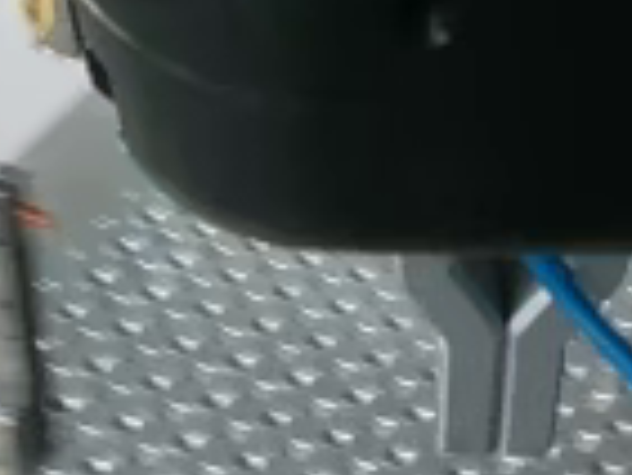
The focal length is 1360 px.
What is the true 3D distance from point (x=20, y=472) to point (x=289, y=289)? (Unit: cm)
=> 23.2 cm
I want to know how far point (x=593, y=383) is from point (x=284, y=311). (Unit: cm)
=> 10.6 cm
Which is farther out, point (x=20, y=472) or point (x=593, y=383)?
=> Point (x=593, y=383)
